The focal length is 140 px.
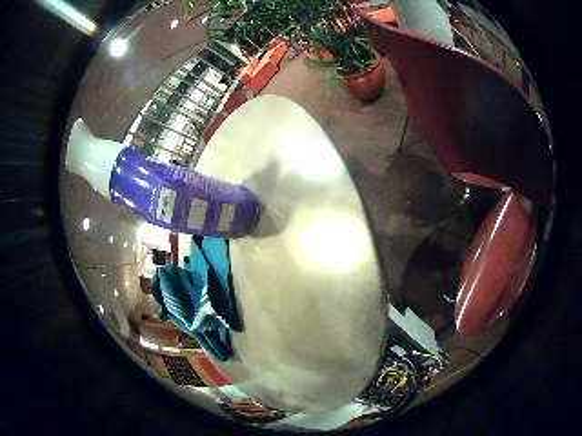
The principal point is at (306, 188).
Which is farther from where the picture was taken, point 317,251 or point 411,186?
point 411,186

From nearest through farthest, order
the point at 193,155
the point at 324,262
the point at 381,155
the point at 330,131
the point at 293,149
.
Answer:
the point at 324,262, the point at 293,149, the point at 381,155, the point at 330,131, the point at 193,155

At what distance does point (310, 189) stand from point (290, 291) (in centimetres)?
8.6

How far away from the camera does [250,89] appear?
3.36 metres

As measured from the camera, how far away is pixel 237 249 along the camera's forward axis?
5.93 inches

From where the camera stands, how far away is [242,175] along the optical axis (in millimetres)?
191

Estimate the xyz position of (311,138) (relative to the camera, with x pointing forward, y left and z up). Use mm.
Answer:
(124, -3, 41)

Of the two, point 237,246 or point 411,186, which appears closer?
point 237,246

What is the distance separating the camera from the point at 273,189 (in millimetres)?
137

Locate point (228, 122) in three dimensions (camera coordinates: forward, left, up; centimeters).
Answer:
(38.3, 26.2, 19.8)

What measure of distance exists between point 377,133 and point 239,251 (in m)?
1.14

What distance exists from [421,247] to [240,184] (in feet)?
3.02

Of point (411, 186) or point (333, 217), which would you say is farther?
point (411, 186)

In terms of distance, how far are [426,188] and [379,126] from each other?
0.60 metres

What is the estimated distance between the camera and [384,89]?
41.14 inches

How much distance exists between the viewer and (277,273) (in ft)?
0.34

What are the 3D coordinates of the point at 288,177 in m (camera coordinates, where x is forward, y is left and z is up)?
(0.129, 0.019, 0.006)

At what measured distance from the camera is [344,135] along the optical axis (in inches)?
45.22

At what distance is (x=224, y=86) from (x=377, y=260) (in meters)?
6.44

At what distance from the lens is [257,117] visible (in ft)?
0.74

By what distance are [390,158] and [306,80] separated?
6.473 feet

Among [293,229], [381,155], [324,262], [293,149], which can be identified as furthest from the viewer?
[381,155]

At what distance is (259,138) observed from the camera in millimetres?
192
